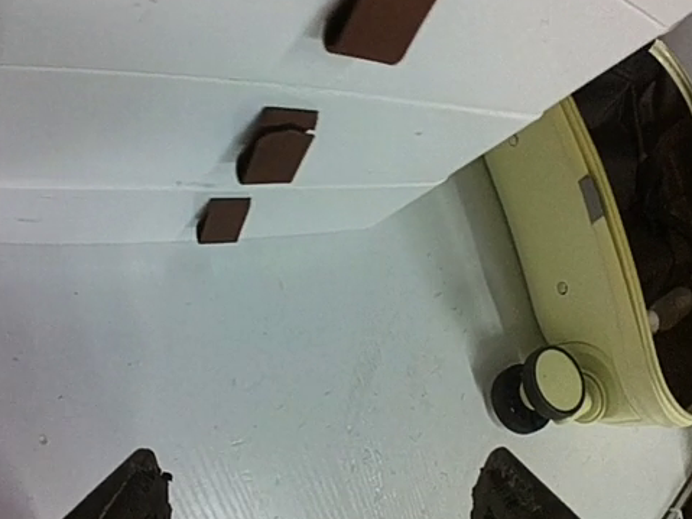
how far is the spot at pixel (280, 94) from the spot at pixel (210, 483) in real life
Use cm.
~20.1 centimeters
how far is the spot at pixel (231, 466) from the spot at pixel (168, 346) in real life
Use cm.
~7.4 centimeters
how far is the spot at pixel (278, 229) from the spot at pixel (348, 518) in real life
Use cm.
~18.0 centimeters
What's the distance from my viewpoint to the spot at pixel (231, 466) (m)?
~0.249 meters
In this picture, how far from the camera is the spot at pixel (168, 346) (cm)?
~25.2 centimeters
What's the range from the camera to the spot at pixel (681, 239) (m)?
~0.532 meters
